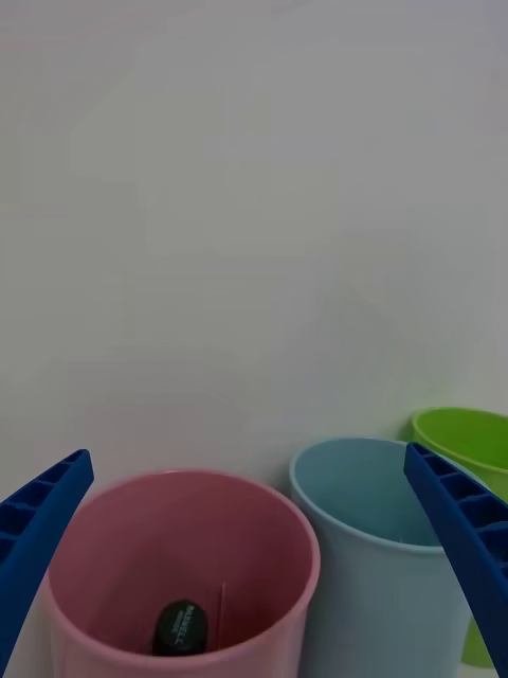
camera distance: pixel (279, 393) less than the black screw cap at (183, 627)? nope
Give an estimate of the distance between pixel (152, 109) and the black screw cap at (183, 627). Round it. 36 centimetres
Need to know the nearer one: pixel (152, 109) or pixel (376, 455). pixel (152, 109)
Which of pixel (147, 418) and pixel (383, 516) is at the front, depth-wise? pixel (147, 418)
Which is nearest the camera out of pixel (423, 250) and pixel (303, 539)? pixel (303, 539)
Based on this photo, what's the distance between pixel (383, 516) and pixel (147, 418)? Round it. 26 centimetres
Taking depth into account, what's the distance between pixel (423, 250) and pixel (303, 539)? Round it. 31 centimetres
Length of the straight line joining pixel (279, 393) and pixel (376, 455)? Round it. 12 centimetres
